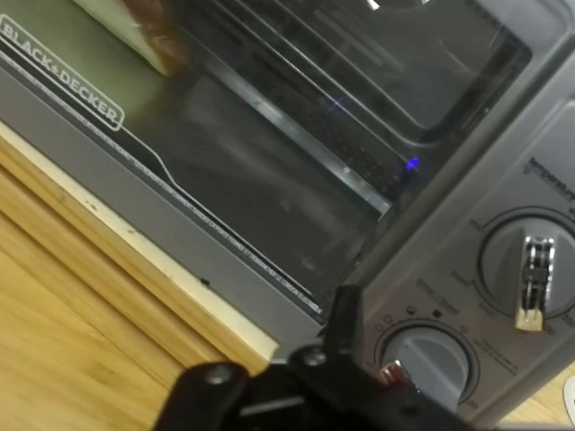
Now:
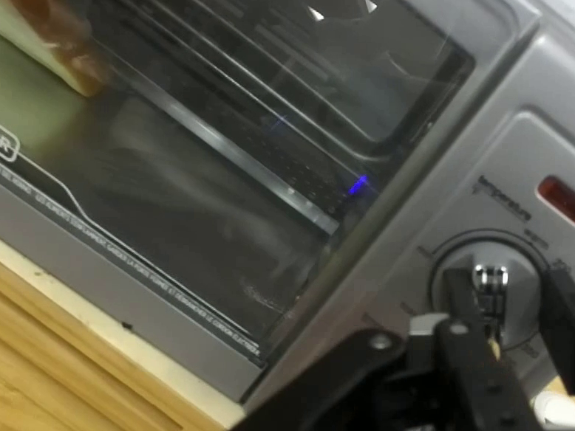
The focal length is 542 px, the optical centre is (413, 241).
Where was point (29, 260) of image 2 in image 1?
[122, 220]
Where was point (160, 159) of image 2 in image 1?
[228, 134]
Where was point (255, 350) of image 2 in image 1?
[317, 309]
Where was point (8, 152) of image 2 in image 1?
[114, 122]
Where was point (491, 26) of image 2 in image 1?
[547, 20]
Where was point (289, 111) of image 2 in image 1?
[344, 94]
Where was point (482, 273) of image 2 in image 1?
[532, 247]
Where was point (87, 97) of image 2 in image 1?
[166, 76]
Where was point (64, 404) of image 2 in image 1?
[144, 349]
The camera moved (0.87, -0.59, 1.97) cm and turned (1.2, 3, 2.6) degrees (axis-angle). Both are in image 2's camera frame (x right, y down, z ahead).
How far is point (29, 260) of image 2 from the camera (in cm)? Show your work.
Match in image 1: (122, 220)
Lens distortion: small
Without the rotation = (122, 220) rotated by (-1.2, -3, -2.6) degrees = (84, 245)
Shift in x = 84 - 29 = 55 px
Pixels from centre = 84 - 413 = -329 px
Depth = (focal length * move right - pixels from centre * move ahead) / shift = (542 * 0.87 - (-329) * 1.97) / 55 = (471.54 - (-648.13)) / 55 = 1119.67 / 55 = 20.4 cm
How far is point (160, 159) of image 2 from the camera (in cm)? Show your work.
Match in image 1: (228, 134)
Lens distortion: small
Without the rotation = (228, 134) rotated by (-1.2, -3, -2.6) degrees = (192, 153)
Shift in x = 192 - 160 = 32 px
Pixels from centre = 192 - 413 = -221 px
Depth = (focal length * move right - pixels from centre * move ahead) / shift = (542 * 0.87 - (-221) * 1.97) / 32 = (471.54 - (-435.37)) / 32 = 906.91 / 32 = 28.3 cm
